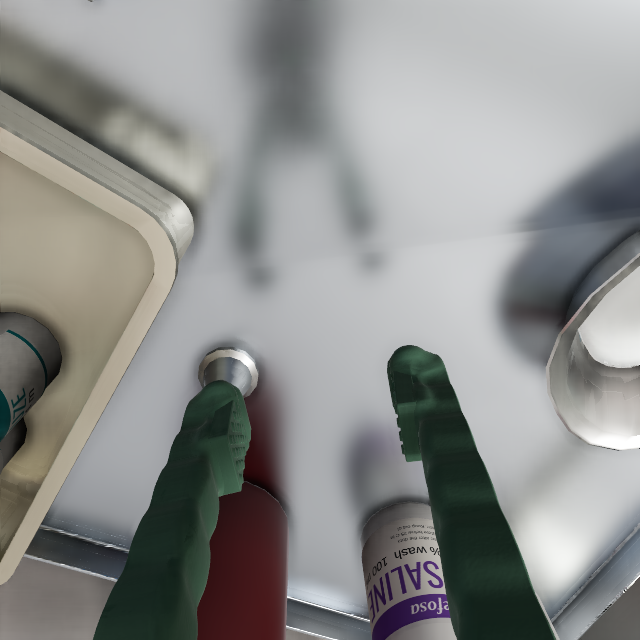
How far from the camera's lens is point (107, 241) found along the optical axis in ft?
0.710

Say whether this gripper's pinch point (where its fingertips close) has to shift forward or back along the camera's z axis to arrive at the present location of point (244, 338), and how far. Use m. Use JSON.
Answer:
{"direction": "forward", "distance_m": 0.069}

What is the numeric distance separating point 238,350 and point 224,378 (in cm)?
1.9

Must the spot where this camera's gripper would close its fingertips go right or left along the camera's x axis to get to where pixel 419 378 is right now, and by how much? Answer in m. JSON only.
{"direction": "right", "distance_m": 0.031}

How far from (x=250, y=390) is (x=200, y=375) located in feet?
0.084

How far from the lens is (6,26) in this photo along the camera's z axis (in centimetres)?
18.6

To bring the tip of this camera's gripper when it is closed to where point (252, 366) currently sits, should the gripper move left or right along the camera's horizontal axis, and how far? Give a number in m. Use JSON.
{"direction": "left", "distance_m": 0.032}

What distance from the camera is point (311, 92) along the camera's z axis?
0.198m

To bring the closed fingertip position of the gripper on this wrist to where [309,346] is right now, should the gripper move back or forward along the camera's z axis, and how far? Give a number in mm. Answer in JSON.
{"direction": "forward", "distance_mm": 72}

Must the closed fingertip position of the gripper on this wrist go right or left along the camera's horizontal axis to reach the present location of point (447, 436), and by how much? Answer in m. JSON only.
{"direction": "right", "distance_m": 0.030}

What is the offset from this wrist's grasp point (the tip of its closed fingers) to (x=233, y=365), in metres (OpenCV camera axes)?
(-0.041, -0.006, 0.063)

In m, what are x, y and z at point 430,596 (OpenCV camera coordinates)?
(0.051, 0.127, 0.225)

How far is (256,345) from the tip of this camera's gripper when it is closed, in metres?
0.078

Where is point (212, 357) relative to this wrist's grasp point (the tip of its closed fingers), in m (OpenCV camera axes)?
(-0.051, -0.009, 0.067)

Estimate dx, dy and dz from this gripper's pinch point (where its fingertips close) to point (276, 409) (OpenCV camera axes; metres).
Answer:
(-0.022, 0.019, 0.086)

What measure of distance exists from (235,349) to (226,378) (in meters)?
0.018

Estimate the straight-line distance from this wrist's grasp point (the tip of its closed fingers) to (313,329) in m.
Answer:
0.072

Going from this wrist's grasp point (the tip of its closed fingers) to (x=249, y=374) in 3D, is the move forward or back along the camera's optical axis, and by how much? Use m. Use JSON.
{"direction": "forward", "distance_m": 0.069}

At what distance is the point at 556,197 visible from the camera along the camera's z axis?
21.8cm

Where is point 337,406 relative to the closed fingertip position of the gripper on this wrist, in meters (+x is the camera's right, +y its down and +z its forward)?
(0.010, 0.018, 0.086)
